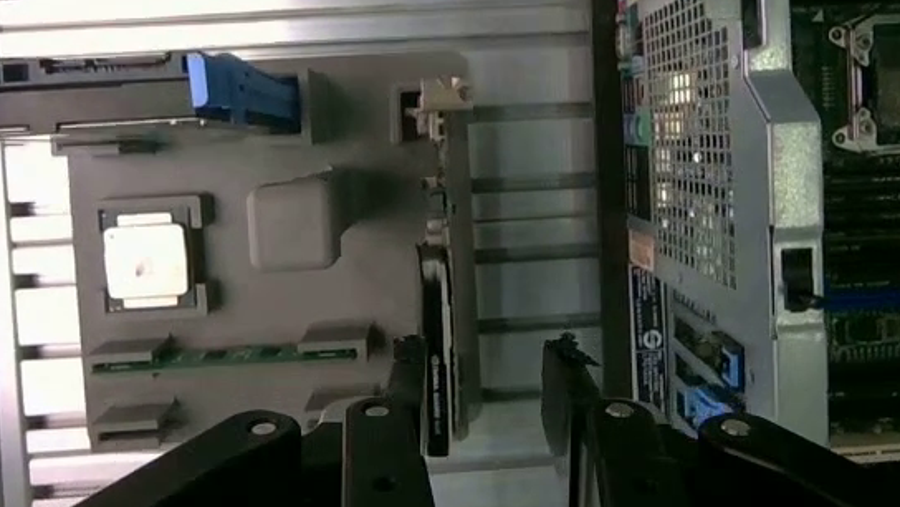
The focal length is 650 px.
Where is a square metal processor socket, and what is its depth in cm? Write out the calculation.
Location: (146, 257)
Opposite edges: (105, 268), (187, 263)
Span in the image = √((187 − 105)² + (268 − 263)²) = 82 px
Real span ≈ 4.3 cm
Depth = focal length × real span ÷ span in the image = 650 × 4.3 ÷ 82 = 34.1 cm
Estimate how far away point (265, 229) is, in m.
0.217
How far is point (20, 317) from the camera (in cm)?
36.2
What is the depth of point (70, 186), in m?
0.350
